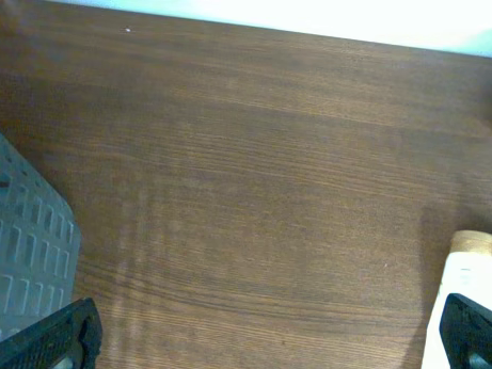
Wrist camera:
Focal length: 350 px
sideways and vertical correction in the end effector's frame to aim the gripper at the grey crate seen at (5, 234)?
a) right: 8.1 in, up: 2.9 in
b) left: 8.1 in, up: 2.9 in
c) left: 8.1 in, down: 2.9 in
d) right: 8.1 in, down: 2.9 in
c
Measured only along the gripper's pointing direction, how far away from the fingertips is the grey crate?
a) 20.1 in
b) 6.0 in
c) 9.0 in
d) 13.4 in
b
